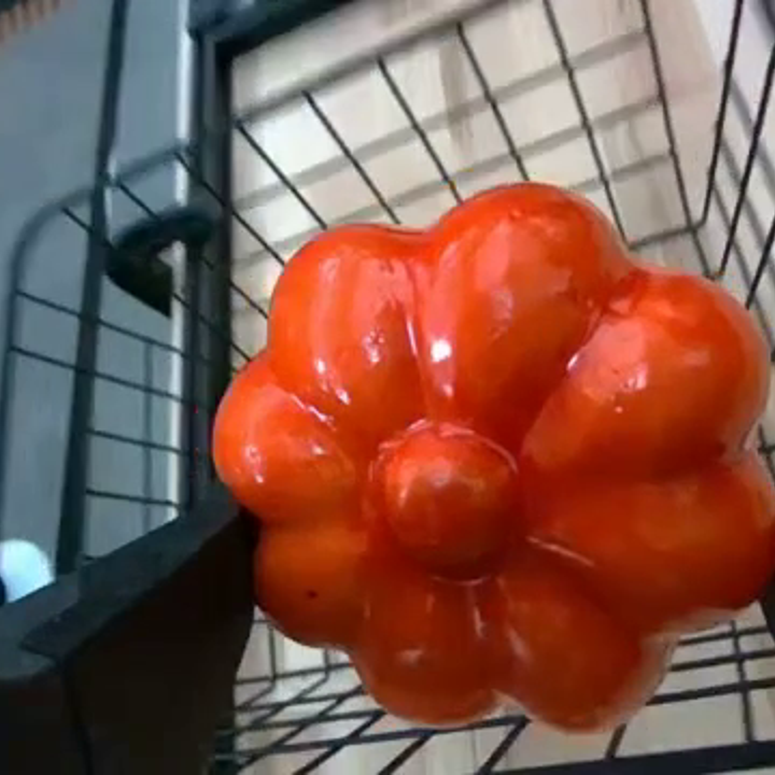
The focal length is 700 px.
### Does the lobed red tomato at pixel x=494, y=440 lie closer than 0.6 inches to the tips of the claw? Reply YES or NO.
NO

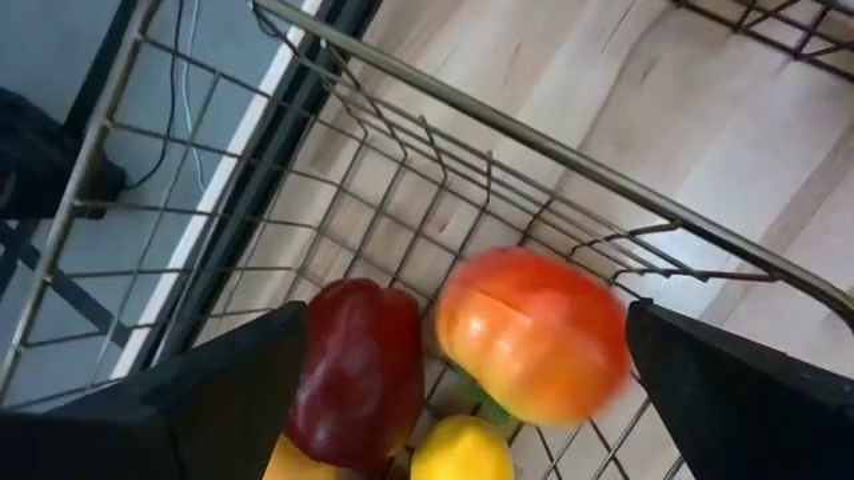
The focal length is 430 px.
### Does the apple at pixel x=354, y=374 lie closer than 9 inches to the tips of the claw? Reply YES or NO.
YES

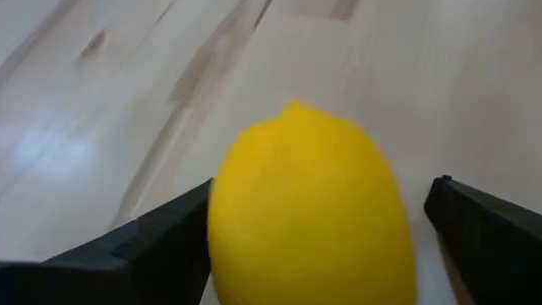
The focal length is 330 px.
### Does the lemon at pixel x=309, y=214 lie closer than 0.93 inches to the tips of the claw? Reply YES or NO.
NO

